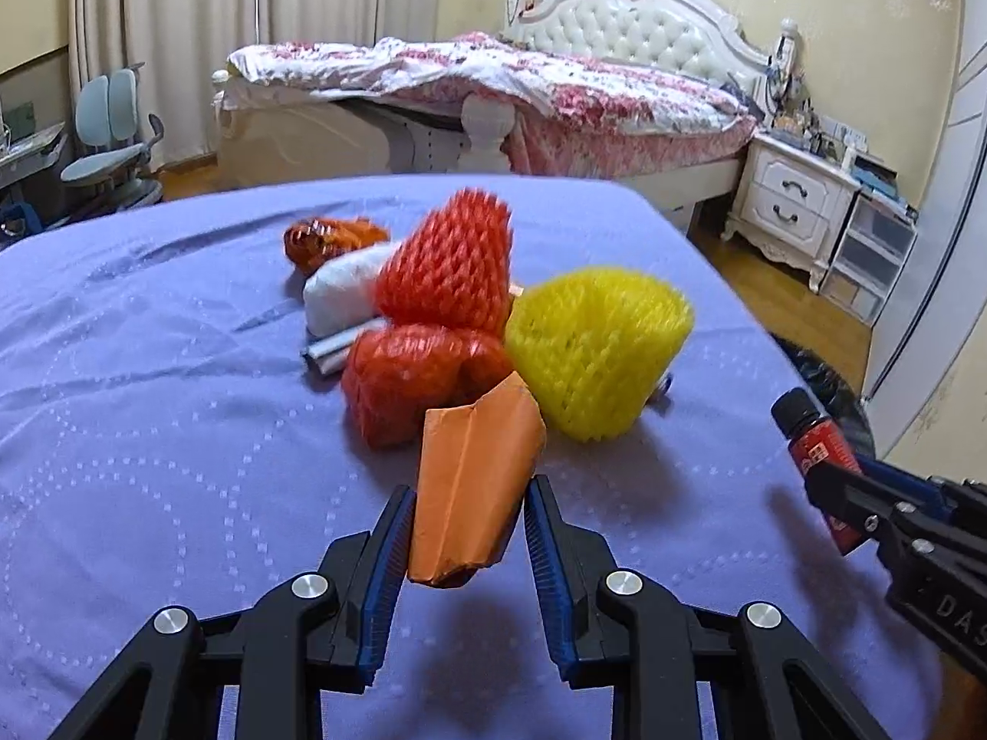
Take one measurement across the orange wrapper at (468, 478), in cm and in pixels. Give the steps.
Actual size: about 2.7 cm
Endpoints: (419, 473), (525, 485)
Size in the image = sqrt((525 - 419)^2 + (485 - 473)^2) = 107 px
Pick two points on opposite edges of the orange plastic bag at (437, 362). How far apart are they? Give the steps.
Actual size: about 6.4 cm
Endpoints: (348, 407), (491, 335)
Size in the image = sqrt((491 - 348)^2 + (407 - 335)^2) = 160 px
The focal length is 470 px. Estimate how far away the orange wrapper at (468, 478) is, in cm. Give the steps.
Distance from the camera = focal length * actual size / size in the image = 470 * 2.7 / 107 = 11.9 cm
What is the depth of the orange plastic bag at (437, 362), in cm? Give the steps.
Distance from the camera = focal length * actual size / size in the image = 470 * 6.4 / 160 = 18.8 cm
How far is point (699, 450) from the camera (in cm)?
19.4
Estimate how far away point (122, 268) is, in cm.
29.1
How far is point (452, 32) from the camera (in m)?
2.88
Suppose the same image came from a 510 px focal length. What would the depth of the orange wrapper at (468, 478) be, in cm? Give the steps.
Distance from the camera = focal length * actual size / size in the image = 510 * 2.7 / 107 = 12.9 cm
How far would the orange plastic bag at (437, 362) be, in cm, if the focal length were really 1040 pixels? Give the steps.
Distance from the camera = focal length * actual size / size in the image = 1040 * 6.4 / 160 = 41.6 cm
